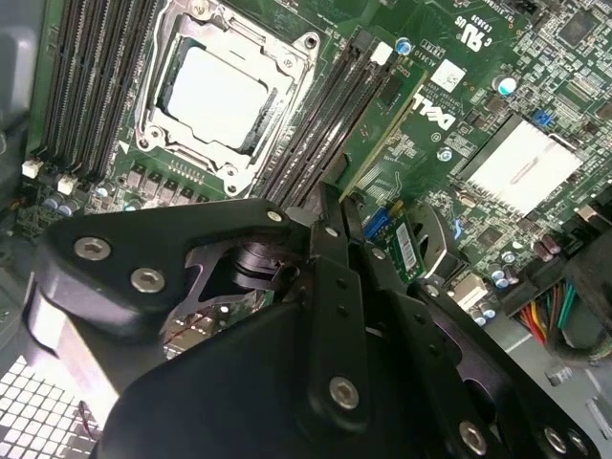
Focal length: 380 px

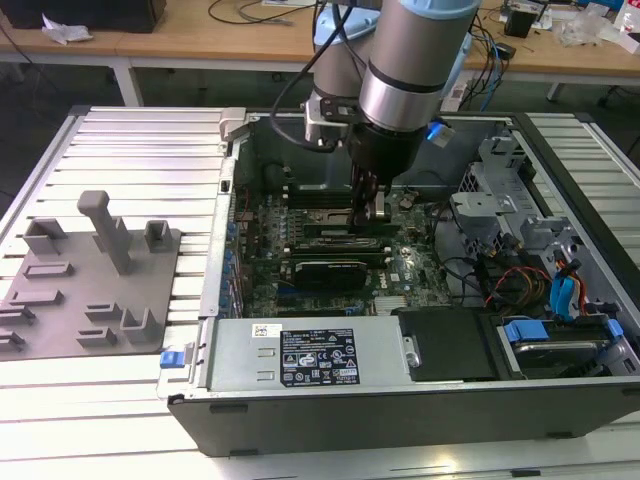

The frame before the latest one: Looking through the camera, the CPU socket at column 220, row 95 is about 19.2 cm away.
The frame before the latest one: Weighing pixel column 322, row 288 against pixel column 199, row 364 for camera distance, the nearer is pixel column 199, row 364.
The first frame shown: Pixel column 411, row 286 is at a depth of 11.9 cm.
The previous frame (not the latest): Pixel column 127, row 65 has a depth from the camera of 19.2 cm.
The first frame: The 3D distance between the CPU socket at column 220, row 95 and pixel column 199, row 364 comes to 15.9 cm.
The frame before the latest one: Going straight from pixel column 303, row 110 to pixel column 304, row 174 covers 3.8 cm.
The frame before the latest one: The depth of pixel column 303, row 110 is 20.0 cm.
